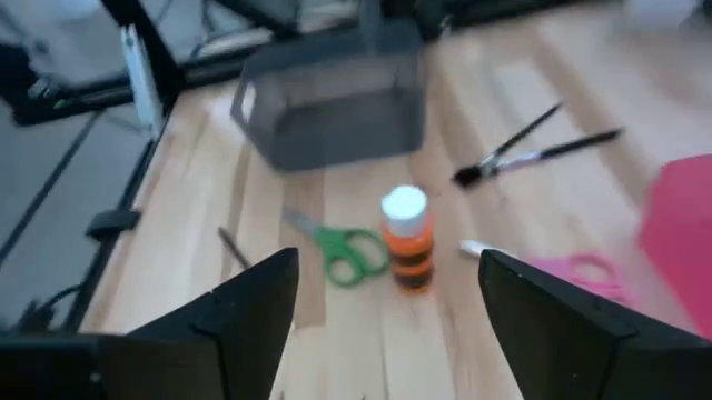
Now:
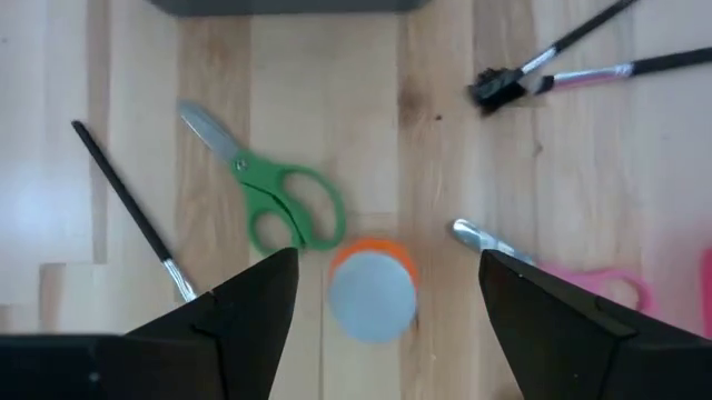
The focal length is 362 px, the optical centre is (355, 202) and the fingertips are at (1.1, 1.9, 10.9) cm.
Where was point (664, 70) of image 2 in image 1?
[561, 154]
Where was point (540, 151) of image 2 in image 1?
[503, 203]
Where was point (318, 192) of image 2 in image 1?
[370, 244]
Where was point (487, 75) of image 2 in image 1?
[460, 170]
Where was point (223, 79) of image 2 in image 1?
[308, 198]
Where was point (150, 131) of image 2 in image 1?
[263, 228]
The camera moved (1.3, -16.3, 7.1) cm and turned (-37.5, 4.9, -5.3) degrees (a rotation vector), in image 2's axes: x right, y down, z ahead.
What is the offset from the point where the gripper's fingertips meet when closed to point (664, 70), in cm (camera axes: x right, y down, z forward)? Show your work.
In image 1: (561, 154)
Lens distortion: small
Corrected for the turn = (561, 154) rotated by (37.5, -4.9, 5.3) degrees = (603, -118)
Shift in y = -118 - 70 = -188 px
Pixels from centre = -118 - 202 = -320 px
Depth = (focal length * move down - pixels from centre * move ahead) / shift = (362 * (-16.3) - (-320) * 7.1) / (-188) = (-5900.6 - (-2272)) / (-188) = -3628.6 / (-188) = 19.3 cm
Right of the camera = (x - centre x) * depth / focal length = (664 - 355) * 19.3 / 362 = 16.5 cm
Down from the camera = (y - centre y) * depth / focal length = (70 - 202) * 19.3 / 362 = -7.0 cm
Offset = (right, down, depth) - fingertips = (16.5, -7.0, 19.3) - (1.1, 1.9, 10.9) = (15.4, -8.9, 8.4) cm
Is that point where the fingertips would close? no
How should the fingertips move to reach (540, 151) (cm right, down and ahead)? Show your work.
In image 1: (503, 203)
Lens distortion: small
Corrected for the turn = (503, 203) rotated by (37.5, -4.9, 5.3) degrees = (509, -51)
Shift in y = -51 - 151 = -202 px
Pixels from centre = -51 - 202 = -253 px
Depth = (focal length * move down - pixels from centre * move ahead) / shift = (362 * (-16.3) - (-253) * 7.1) / (-202) = (-5900.6 - (-1796.3)) / (-202) = -4104.3 / (-202) = 20.3 cm
Right of the camera = (x - centre x) * depth / focal length = (540 - 355) * 20.3 / 362 = 10.4 cm
Down from the camera = (y - centre y) * depth / focal length = (151 - 202) * 20.3 / 362 = -2.9 cm
Offset = (right, down, depth) - fingertips = (10.4, -2.9, 20.3) - (1.1, 1.9, 10.9) = (9.3, -4.8, 9.4) cm
Is that point where the fingertips would close? no
